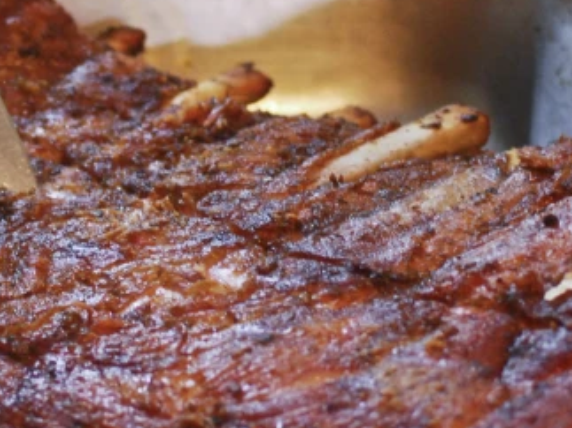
Query: Please, the length of the exposed rib bone @ 413,144? Answer in centimetres. A rough figure will do.
Result: 5
Query: From the camera, how far is the exposed rib bone @ 413,144? Answer in centimetres. A rough figure will do.
Result: 42
